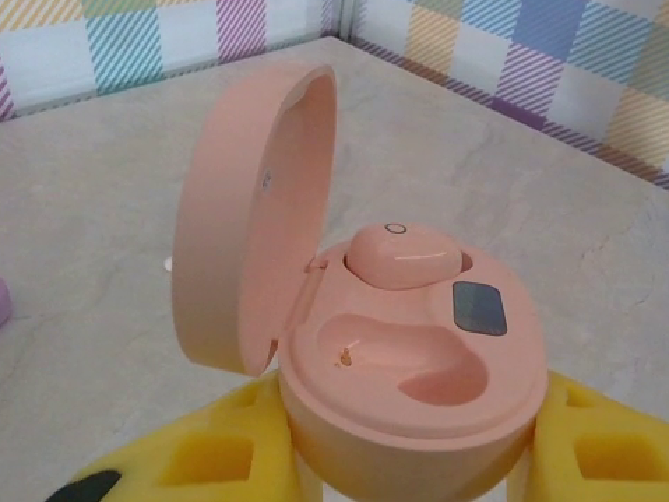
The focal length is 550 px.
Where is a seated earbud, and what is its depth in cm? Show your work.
Pixel: (394, 256)
Edges: (347, 257), (461, 257)
Span in pixels = 461 − 347 = 114 px
True span ≈ 2.1 cm
Depth = focal length × true span ÷ span in pixels = 550 × 2.1 ÷ 114 = 10.1 cm
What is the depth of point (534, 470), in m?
0.065
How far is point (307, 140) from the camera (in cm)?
10.0
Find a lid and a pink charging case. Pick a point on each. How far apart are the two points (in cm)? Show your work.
Lid: pixel (257, 182), depth ≈ 6.0 cm
Pink charging case: pixel (415, 375), depth ≈ 7.9 cm
Offset in the image plane ≈ 3.2 cm
Depth offset = 7.9 − 6.0 = 1.9 cm
Straight-line distance = √(offset in the image plane² + depth offset²) = √(3.2² + 1.9²) = 3.7 cm
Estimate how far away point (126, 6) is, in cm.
61.5
